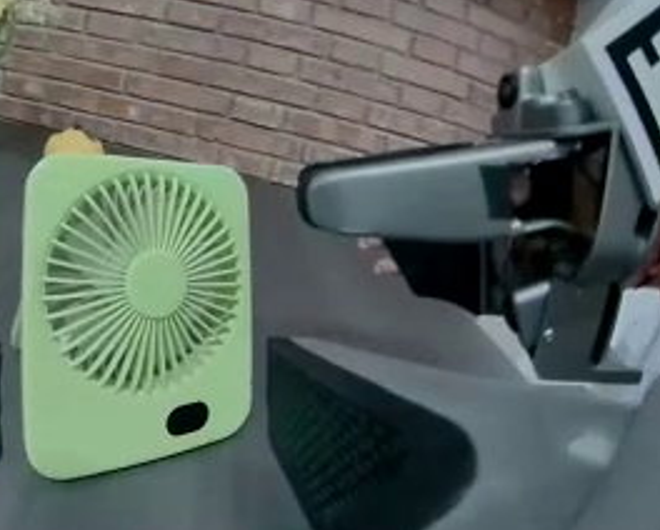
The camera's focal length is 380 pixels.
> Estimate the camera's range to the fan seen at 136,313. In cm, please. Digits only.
17.7
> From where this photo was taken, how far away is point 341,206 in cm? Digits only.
16.0
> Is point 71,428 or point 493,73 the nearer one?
point 71,428
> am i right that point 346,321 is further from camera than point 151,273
yes
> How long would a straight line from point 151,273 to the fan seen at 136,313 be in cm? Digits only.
2.2
